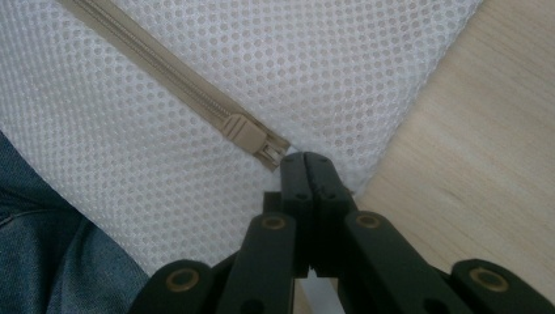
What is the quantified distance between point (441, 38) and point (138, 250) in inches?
5.45

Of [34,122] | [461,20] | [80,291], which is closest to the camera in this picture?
[461,20]

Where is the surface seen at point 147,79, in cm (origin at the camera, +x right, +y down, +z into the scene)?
(-5.3, -3.1, 11.5)

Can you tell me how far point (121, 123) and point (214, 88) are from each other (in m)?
0.04

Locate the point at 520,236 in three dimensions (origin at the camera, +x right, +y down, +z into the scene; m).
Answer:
(0.092, 0.030, 0.107)

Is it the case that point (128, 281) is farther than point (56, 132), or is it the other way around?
point (128, 281)

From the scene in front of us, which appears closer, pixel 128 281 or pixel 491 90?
pixel 491 90

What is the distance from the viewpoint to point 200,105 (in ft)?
0.37

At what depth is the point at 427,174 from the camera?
0.11 m

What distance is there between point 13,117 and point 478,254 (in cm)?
20.8

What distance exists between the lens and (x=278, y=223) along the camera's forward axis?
0.06 metres

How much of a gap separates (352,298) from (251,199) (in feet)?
0.17

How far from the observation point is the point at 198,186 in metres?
0.11

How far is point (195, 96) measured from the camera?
0.11 meters

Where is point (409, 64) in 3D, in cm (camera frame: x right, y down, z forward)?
(4.9, -3.4, 10.6)

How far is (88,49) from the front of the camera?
11.7 centimetres

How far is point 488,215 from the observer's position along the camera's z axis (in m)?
0.11

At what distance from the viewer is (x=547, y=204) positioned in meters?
0.11

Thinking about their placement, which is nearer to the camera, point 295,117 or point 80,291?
point 295,117

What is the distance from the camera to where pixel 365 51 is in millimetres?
109

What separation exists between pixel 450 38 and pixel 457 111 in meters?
0.03

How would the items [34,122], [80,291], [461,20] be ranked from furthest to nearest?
[80,291]
[34,122]
[461,20]

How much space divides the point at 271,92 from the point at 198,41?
3.6 cm
